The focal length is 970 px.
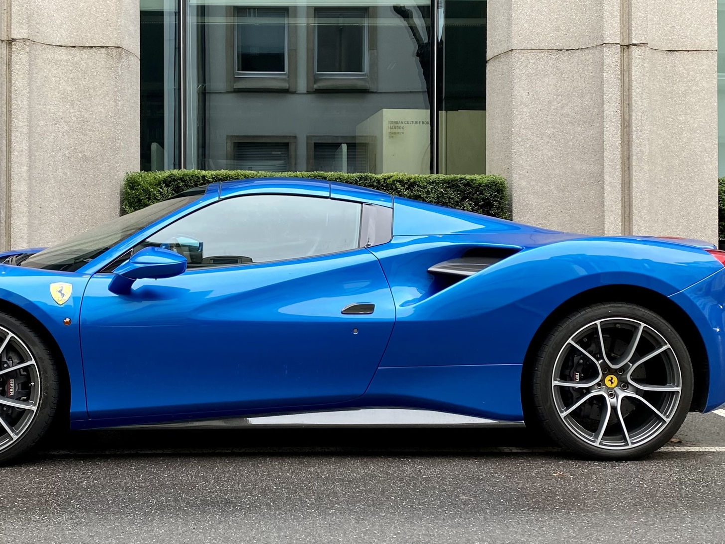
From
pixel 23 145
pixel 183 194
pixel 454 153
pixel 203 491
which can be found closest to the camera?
pixel 203 491

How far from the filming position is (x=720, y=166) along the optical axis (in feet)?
33.4

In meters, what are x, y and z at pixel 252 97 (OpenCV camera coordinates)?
(-1.15, -1.83, 10.09)

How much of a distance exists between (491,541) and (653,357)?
1.62 m

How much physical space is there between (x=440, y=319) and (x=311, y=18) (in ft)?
21.3

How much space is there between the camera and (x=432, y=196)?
8.88 meters

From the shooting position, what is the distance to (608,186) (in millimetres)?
8878

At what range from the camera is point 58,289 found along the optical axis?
4.35 metres

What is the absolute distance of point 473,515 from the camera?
3800 mm

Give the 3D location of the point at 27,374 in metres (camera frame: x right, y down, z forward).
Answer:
(-1.52, 0.47, 4.36)

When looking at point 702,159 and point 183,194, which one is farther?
point 702,159

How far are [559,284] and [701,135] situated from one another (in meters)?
5.00

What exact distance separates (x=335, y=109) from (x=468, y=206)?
1969mm

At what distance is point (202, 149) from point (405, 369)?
6034mm

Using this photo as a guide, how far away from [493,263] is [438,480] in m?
1.06

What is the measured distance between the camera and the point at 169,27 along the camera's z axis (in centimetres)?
1013

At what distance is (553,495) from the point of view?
4.13 meters

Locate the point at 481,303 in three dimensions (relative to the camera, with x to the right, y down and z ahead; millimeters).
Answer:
(548, 142, 4564)

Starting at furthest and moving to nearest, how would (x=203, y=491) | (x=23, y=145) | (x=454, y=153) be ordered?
(x=454, y=153) > (x=23, y=145) > (x=203, y=491)

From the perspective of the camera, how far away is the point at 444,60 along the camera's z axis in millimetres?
10376

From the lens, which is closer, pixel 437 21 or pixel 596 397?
pixel 596 397

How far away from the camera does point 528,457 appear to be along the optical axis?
482cm

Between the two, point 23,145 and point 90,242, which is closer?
point 90,242
